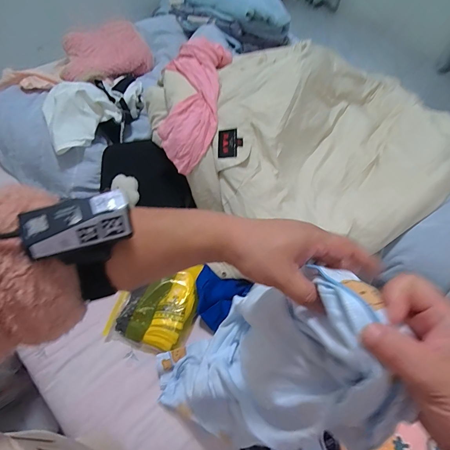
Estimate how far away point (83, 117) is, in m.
0.809
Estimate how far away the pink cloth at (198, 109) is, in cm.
73.6
